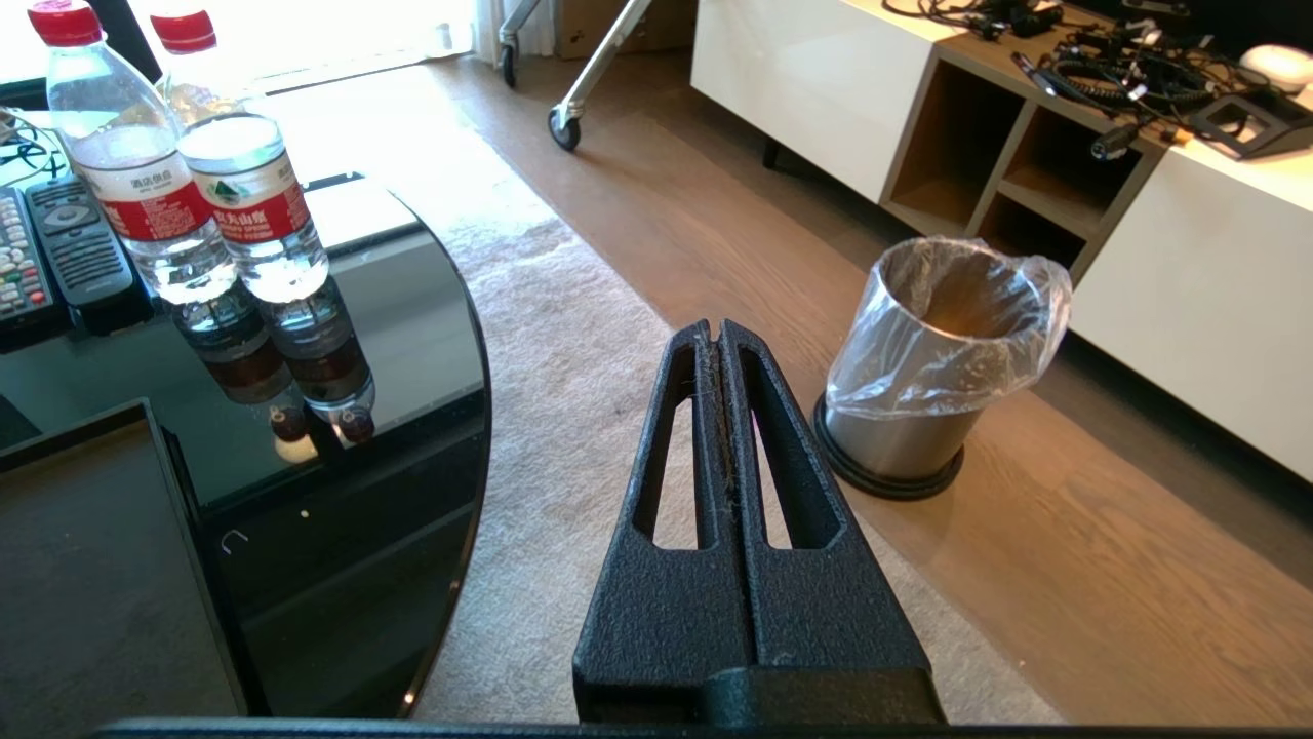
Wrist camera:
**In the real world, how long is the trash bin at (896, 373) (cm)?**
It measures roughly 36.4 centimetres.

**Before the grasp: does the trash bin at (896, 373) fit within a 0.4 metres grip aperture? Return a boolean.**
True

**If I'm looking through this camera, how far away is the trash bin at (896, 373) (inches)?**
The depth is 30.5 inches.

